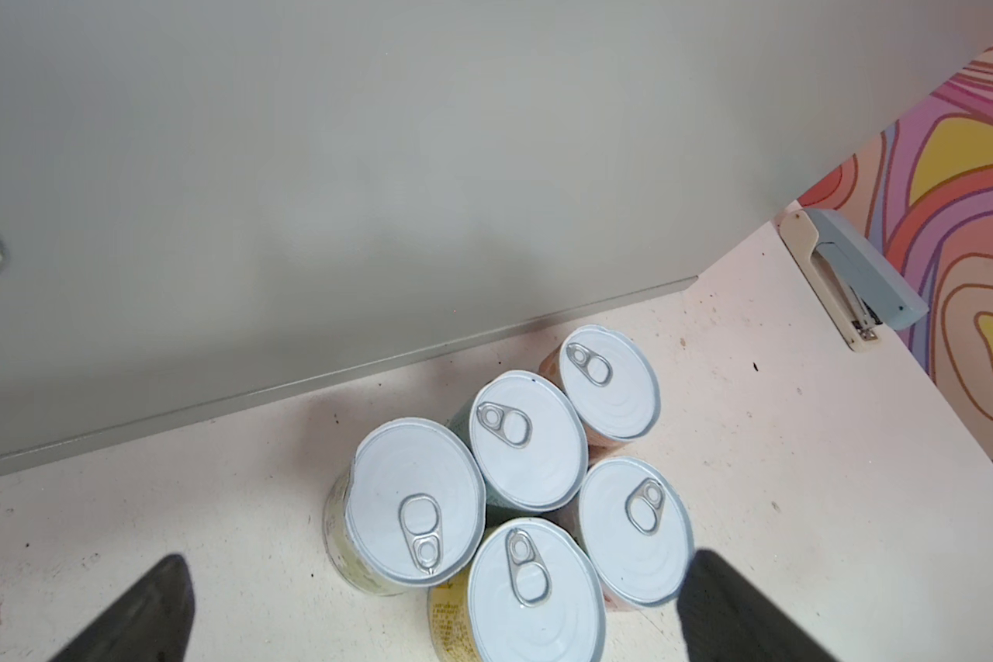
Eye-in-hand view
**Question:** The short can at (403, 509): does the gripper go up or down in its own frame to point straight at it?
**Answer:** down

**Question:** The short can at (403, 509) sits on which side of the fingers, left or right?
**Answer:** left

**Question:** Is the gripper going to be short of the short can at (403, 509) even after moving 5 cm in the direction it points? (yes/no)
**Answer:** yes

